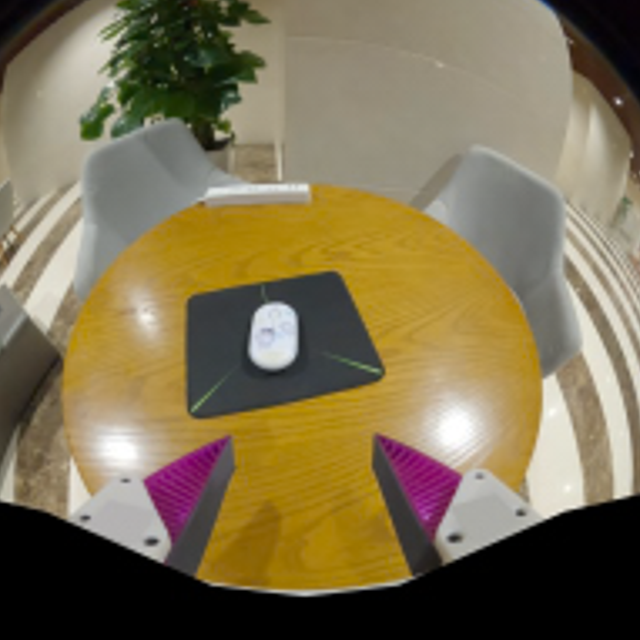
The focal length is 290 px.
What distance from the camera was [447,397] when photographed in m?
0.351

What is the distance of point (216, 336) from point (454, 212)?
3.276ft

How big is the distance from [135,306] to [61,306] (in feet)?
5.571

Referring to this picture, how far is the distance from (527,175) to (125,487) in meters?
1.323

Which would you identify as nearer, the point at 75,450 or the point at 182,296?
the point at 75,450

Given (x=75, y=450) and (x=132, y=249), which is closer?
(x=75, y=450)

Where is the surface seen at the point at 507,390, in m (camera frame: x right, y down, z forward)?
(0.279, 0.100, 0.359)

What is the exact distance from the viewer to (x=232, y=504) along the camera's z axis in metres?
0.253

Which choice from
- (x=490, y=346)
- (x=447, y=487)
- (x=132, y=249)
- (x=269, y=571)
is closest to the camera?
(x=447, y=487)

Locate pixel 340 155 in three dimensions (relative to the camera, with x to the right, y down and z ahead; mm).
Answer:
(83, -622, 986)

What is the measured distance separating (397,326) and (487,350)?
154 mm

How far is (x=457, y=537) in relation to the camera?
0.062 metres

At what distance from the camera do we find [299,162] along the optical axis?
38.89 inches

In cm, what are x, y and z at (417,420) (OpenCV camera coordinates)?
(11.9, 12.1, 32.9)

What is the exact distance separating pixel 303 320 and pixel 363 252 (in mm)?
194

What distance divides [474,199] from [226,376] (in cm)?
109.1

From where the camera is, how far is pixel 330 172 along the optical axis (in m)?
1.039

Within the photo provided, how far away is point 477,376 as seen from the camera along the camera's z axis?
1.219ft

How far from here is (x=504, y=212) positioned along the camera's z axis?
3.040 feet

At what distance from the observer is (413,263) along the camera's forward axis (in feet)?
1.688

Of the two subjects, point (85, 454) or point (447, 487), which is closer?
point (447, 487)

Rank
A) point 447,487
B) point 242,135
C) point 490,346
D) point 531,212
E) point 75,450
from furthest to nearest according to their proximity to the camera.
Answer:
point 242,135 > point 531,212 > point 490,346 > point 75,450 > point 447,487

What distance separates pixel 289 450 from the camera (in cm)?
29.9
